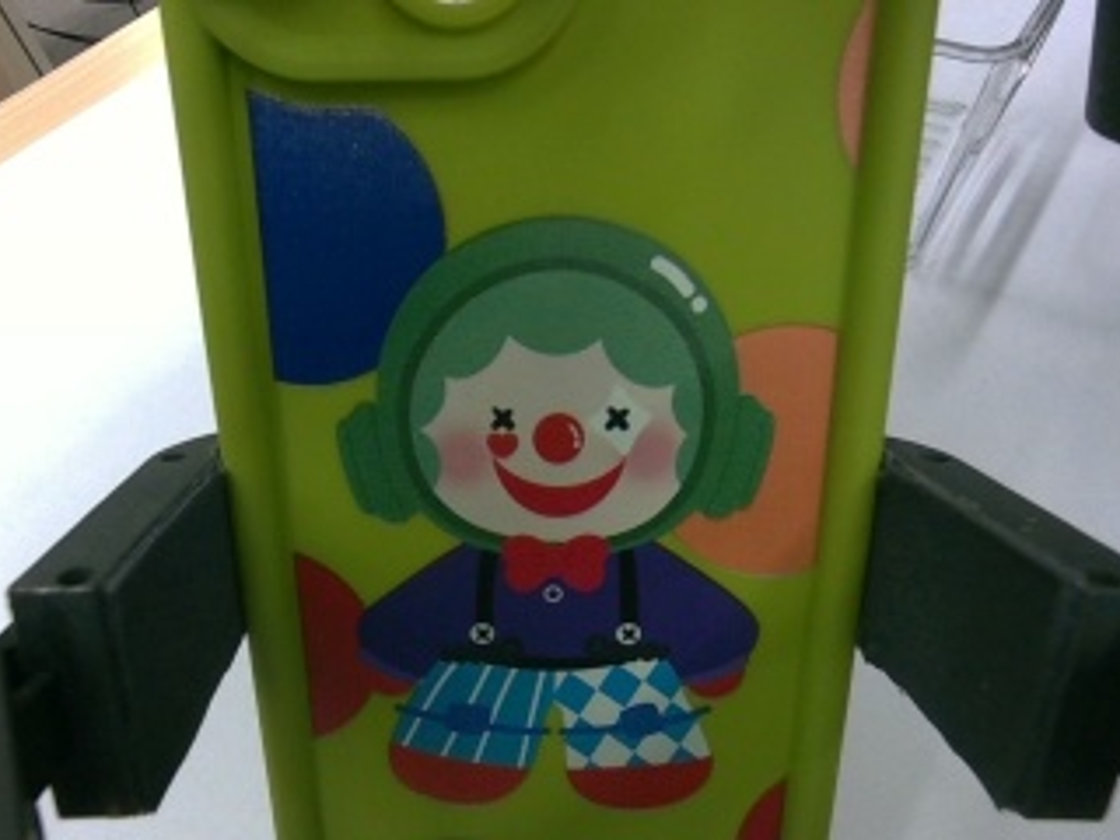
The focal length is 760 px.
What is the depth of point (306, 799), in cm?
9.3
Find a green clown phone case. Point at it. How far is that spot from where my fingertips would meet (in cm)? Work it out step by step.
Where the fingertips would meet: at (544, 470), depth ~ 11.4 cm
Green clown phone case: at (554, 201), depth ~ 7.3 cm
Ahead = object depth - fingertip depth = 7.3 - 11.4 = -4.1 cm
Right of the fingertips ~ -0.2 cm
Down from the fingertips ~ -2.8 cm
Distance = sqrt(ahead**2 + right**2 + down**2) = sqrt((-4.1)**2 + (-0.2)**2 + (-2.8)**2) = 5.0 cm
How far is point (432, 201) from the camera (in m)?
0.073
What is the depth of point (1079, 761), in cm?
6.5
